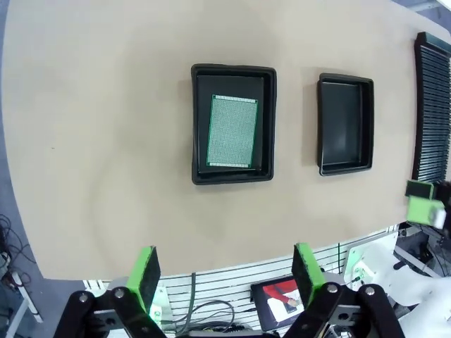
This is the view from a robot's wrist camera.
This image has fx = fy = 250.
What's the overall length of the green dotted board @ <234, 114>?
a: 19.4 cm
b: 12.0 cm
b

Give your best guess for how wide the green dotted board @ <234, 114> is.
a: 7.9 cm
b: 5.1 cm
a

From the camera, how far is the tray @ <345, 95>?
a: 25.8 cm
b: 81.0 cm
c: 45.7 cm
c

